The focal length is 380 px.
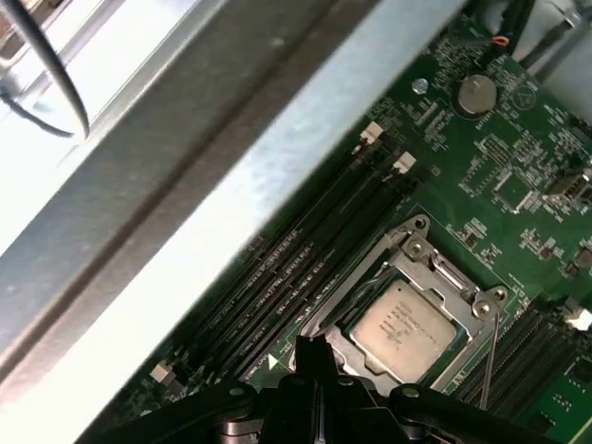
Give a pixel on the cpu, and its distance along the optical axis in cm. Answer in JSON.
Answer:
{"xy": [402, 322], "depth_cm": 18.7}

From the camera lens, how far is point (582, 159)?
7.83 inches

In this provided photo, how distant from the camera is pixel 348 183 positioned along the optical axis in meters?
0.192

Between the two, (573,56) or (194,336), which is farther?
(573,56)

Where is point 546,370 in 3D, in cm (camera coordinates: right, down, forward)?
(13.1, 7.8, 19.4)

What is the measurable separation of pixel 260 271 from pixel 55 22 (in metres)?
0.179

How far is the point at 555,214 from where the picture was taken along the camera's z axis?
19.8cm

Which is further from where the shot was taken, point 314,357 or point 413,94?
point 413,94

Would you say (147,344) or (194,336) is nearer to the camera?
(147,344)

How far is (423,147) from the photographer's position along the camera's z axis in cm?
19.6

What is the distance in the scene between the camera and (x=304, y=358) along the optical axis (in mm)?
135

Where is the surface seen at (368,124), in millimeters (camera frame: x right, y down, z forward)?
(37, -50, 193)

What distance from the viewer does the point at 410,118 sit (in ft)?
0.642

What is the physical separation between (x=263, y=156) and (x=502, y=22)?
0.232 metres

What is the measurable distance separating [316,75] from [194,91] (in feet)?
0.043

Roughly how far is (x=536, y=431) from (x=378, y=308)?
9.7cm

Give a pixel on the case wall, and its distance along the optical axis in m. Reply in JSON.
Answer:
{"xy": [231, 164], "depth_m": 0.040}

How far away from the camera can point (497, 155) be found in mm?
197

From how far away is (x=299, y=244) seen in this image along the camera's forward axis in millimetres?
192
